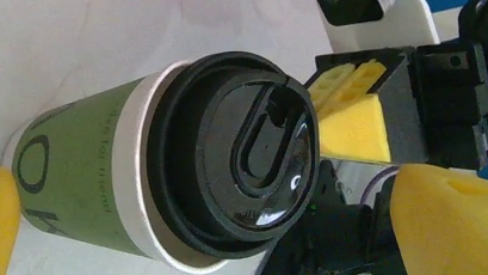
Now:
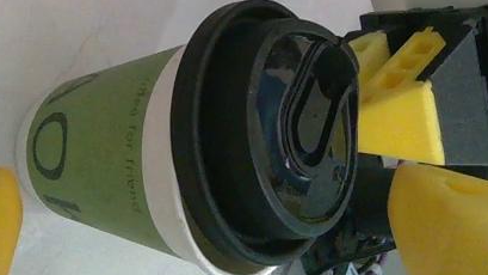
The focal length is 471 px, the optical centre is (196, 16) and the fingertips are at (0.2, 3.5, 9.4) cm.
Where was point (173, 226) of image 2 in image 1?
[138, 225]
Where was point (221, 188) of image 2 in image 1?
[179, 193]
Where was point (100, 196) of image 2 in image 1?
[75, 203]
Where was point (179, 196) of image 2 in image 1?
[142, 198]
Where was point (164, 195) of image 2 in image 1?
[130, 197]
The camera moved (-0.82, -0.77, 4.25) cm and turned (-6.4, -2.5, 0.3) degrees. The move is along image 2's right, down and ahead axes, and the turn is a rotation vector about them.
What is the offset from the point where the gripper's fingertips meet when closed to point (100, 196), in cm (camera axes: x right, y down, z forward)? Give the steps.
Match in image 1: (75, 203)
Lens distortion: small
With the camera's turn undone = (75, 203) rotated by (6.4, 2.5, -0.3) degrees = (101, 143)
Disparity in y = 143 − 196 = -53 px
Pixels from centre = 143 − 16 = 127 px
Depth = (focal length × move down − pixels from centre × move ahead) / disparity = (471 × (-0.77) − 127 × 4.25) / (-53) = (-362.67 − 539.75) / (-53) = -902.42 / (-53) = 17.0 cm
Right of the camera = (x − centre x) × depth / focal length = (100 − 196) × 17.0 / 471 = -3.5 cm
Down from the camera = (y − centre y) × depth / focal length = (196 − 16) × 17.0 / 471 = 6.5 cm
From the fingertips = (right, down, depth) − fingertips = (-3.5, 6.5, 17.0) − (0.2, 3.5, 9.4) = (-3.7, 3.0, 7.6) cm
Between the fingers? no
